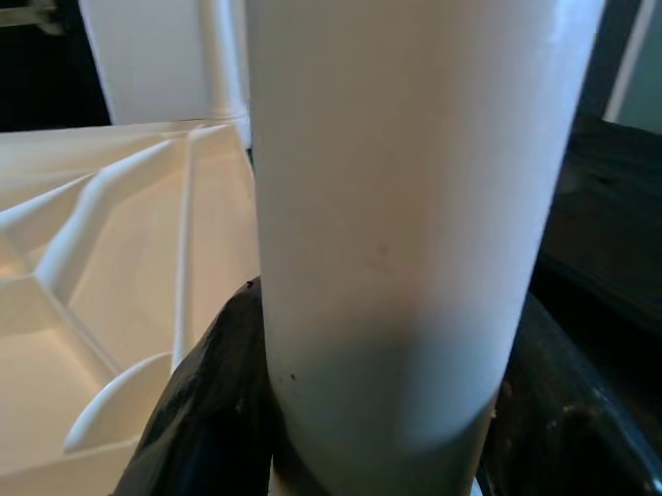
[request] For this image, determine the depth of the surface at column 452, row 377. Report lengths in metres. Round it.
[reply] 0.06 m
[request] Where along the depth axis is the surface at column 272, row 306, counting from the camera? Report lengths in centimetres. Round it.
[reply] 6 cm
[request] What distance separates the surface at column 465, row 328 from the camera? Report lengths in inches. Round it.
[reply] 2 in
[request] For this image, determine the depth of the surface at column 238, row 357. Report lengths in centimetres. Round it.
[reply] 6 cm
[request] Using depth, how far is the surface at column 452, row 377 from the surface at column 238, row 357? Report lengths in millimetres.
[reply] 31 mm
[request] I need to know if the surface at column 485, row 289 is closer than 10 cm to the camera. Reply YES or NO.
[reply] YES
